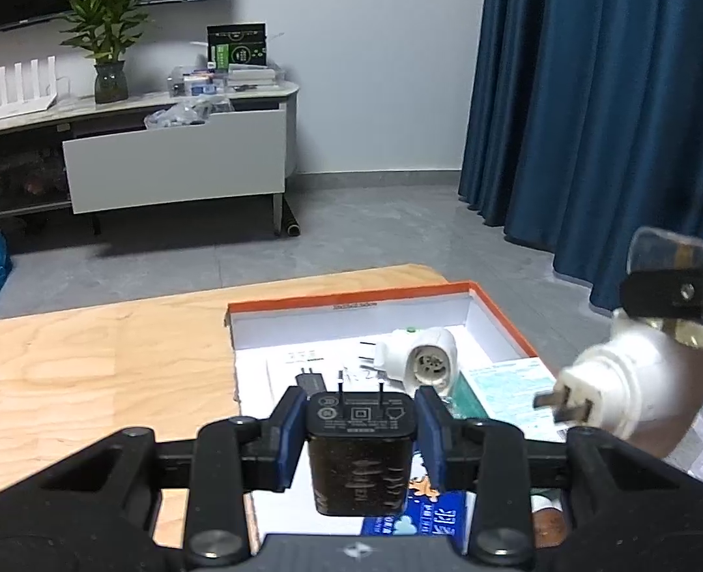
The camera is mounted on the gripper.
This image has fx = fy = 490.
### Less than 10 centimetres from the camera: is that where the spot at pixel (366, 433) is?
nope

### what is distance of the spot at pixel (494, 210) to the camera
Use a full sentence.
Looking through the camera, the spot at pixel (494, 210) is about 165.5 centimetres away.

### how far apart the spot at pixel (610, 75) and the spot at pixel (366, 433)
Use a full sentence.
From the spot at pixel (610, 75) to the spot at pixel (366, 433) it is 130.3 centimetres.

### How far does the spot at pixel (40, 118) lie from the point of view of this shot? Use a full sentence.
Looking through the camera, the spot at pixel (40, 118) is about 114.4 centimetres away.

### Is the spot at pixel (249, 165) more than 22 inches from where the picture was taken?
yep

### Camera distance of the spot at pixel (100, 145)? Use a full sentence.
The spot at pixel (100, 145) has a depth from the camera of 112.0 centimetres.

